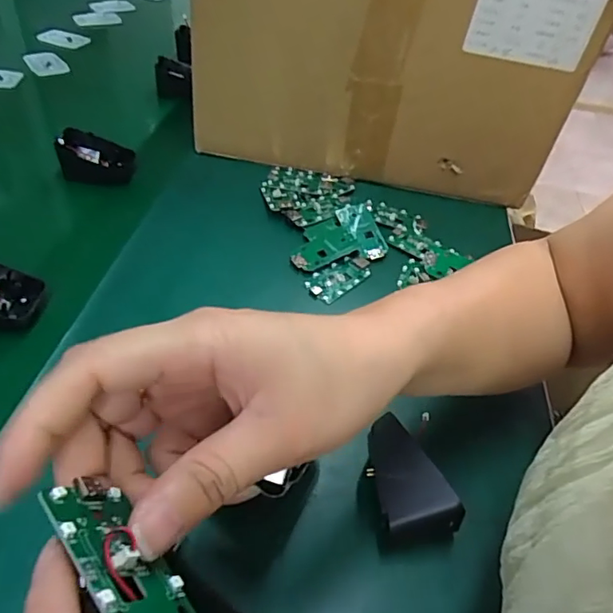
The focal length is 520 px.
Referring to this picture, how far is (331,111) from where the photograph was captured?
1.666ft

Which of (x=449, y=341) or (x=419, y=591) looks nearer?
(x=449, y=341)

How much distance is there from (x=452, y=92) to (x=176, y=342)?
1.357ft

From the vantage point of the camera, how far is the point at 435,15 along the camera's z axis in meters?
0.438

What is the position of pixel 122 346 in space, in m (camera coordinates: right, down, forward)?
(-0.056, 0.012, 0.160)

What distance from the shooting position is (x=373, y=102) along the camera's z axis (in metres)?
0.492

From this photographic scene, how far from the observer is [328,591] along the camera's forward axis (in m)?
0.286

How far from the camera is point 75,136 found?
515 mm

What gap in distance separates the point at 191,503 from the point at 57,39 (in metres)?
0.840

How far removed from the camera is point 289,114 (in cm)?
52.1

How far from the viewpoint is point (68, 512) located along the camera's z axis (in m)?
0.148

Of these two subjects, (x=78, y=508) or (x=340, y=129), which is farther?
(x=340, y=129)

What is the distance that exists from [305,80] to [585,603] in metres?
0.464

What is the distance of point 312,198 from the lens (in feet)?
1.666

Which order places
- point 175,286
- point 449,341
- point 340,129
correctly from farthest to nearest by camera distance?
1. point 340,129
2. point 175,286
3. point 449,341

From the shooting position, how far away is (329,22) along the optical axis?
456mm

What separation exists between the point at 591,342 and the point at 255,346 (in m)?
0.220

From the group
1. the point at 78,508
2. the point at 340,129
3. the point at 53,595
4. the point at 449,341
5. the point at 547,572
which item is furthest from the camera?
the point at 340,129

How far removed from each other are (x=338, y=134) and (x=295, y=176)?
60 millimetres

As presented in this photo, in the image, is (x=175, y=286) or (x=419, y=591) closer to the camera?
(x=419, y=591)

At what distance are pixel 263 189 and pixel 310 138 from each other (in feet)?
0.240

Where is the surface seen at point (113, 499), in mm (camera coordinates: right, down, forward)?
(-61, 61, 167)

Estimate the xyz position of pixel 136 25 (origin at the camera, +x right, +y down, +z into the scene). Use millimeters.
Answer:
(-305, -503, 938)
